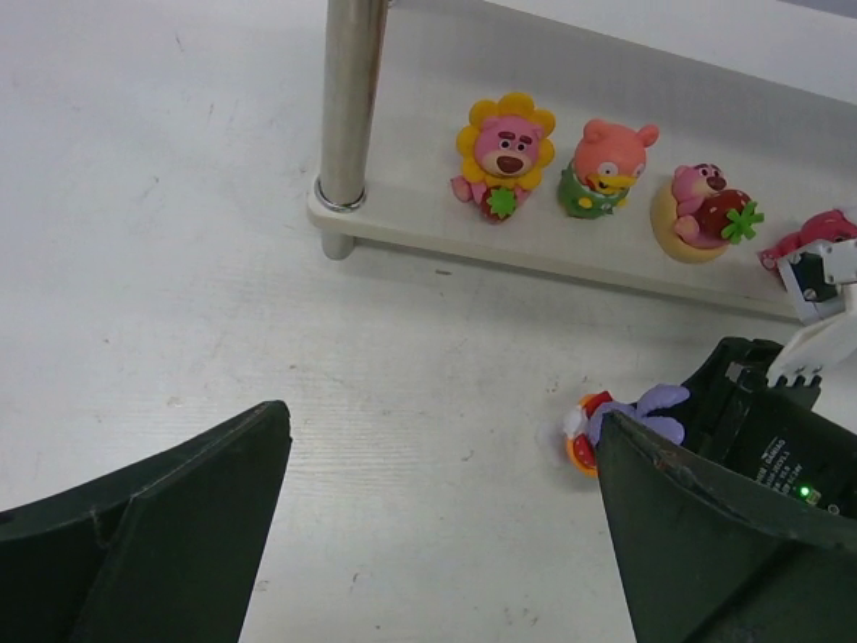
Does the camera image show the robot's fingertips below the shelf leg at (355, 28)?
Yes.
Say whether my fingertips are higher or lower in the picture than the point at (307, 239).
In the picture, the fingertips appear lower than the point at (307, 239).
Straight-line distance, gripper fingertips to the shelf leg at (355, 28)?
Estimated at 6.2in.
